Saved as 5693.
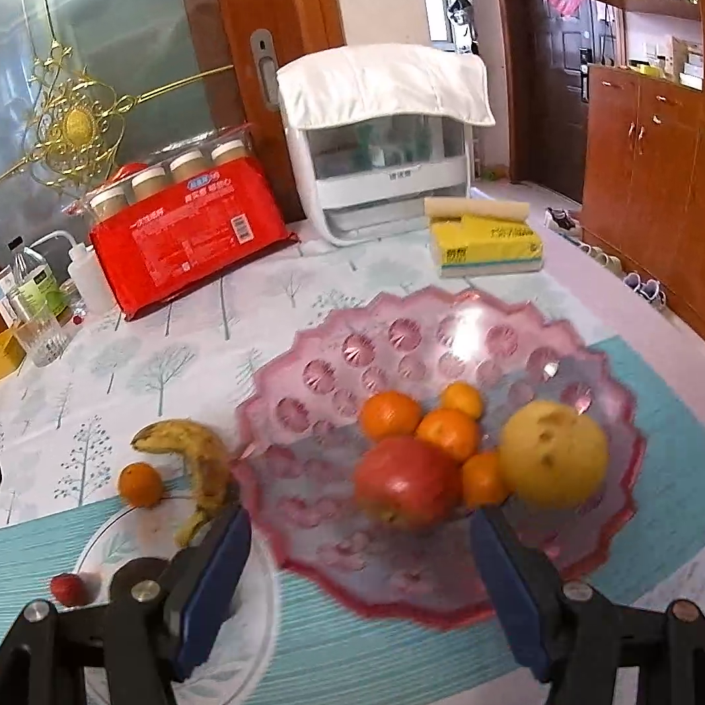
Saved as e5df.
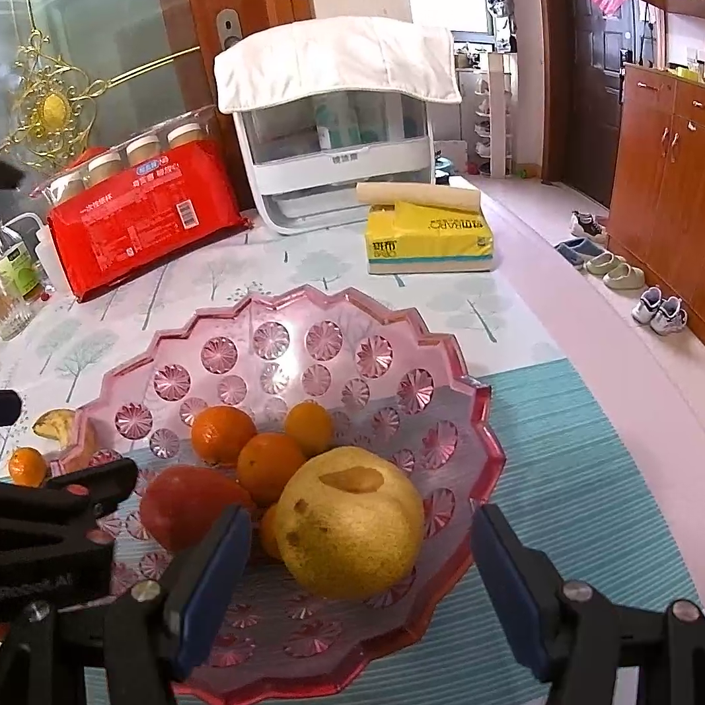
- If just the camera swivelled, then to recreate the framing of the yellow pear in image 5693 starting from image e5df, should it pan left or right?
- left
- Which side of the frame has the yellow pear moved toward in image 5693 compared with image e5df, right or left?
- right
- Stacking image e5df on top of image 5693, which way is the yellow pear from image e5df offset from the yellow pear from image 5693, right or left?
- left
